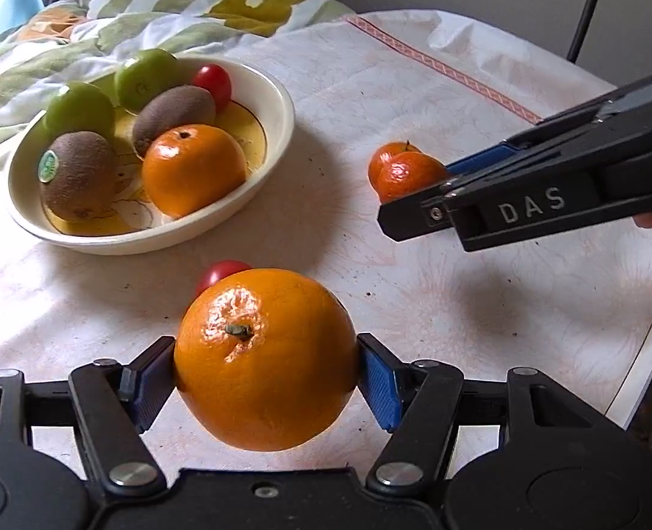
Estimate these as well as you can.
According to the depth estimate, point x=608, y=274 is 0.244 m from the camera.
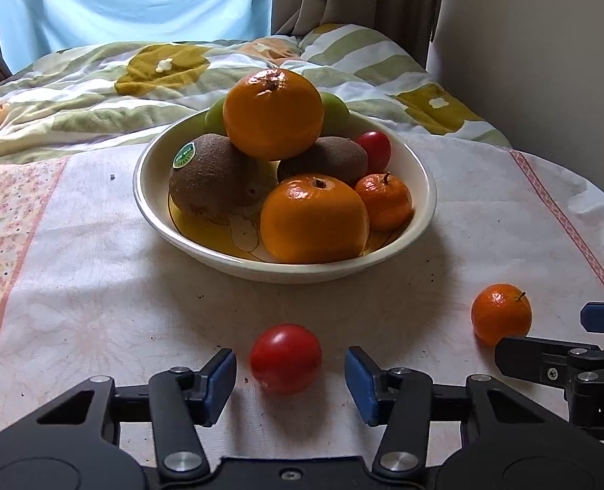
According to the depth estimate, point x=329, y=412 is 0.157 m from the camera.
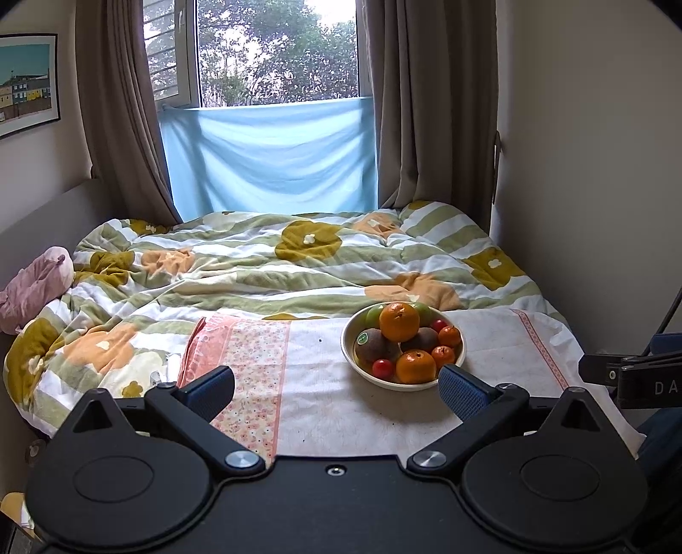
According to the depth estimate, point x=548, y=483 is 0.046 m from the camera.
